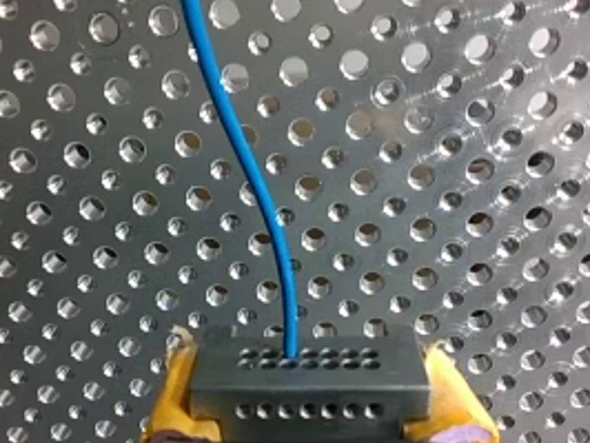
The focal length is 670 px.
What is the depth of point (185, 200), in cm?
24.3
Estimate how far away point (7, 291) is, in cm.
26.4
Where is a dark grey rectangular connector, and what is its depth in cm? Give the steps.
Pixel: (342, 393)
Edges: (191, 385), (426, 385)
Apparent size = 426 - 191 = 235 px
Actual size ≈ 4.2 cm
Distance = focal length * actual size / apparent size = 670 * 4.2 / 235 = 12.0 cm
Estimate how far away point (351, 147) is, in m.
0.232
